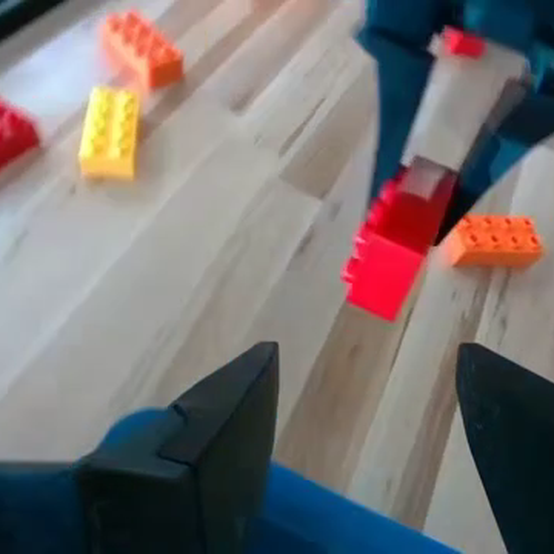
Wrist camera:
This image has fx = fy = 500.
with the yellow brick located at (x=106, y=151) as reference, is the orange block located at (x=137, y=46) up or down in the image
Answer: up
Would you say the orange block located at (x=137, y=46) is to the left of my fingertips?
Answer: yes
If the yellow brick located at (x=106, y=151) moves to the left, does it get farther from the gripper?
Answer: yes
